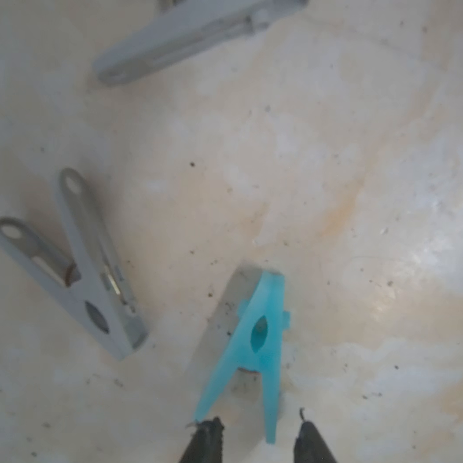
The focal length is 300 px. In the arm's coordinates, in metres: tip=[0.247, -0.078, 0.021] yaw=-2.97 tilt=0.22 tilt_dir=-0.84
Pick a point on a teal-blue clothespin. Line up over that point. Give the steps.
Teal-blue clothespin: pixel (255, 343)
Spot straight below the gripper: (250, 403)
Gap right in the picture ≈ 0.003 m
Gap up in the picture ≈ 0.027 m
Picture right, in the arm's axes = (cos(yaw), sin(yaw)) = (cos(-2.97), sin(-2.97)) = (-0.985, -0.171)
Picture up, in the arm's axes = (-sin(yaw), cos(yaw)) = (0.171, -0.985)
Move = gap right * picture right + gap up * picture up = 0.003 * (-0.985, -0.171) + 0.027 * (0.171, -0.985) = (0.002, -0.027) m
Goal = tip + move = (0.247, -0.078) + (0.002, -0.027) = (0.249, -0.105) m
Length of the move = sqrt(0.002^2 + (-0.027)^2) = 0.027 m
Lined up before moving (within 0.02 m)? 0.027 >= 0.02, so no
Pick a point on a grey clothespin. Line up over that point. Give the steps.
Grey clothespin: pixel (80, 266)
Spot straight below the gripper: (250, 403)
Gap right in the picture ≈ -0.048 m
Gap up in the picture ≈ 0.050 m
Picture right, in the arm's axes = (cos(yaw), sin(yaw)) = (cos(-2.97), sin(-2.97)) = (-0.985, -0.171)
Picture up, in the arm's axes = (-sin(yaw), cos(yaw)) = (0.171, -0.985)
Move = gap right * picture right + gap up * picture up = -0.048 * (-0.985, -0.171) + 0.050 * (0.171, -0.985) = (0.056, -0.041) m
Goal = tip + move = (0.247, -0.078) + (0.056, -0.041) = (0.303, -0.119) m
Length of the move = sqrt(0.056^2 + (-0.041)^2) = 0.069 m
Lined up before moving (within 0.02 m)? 0.069 >= 0.02, so no
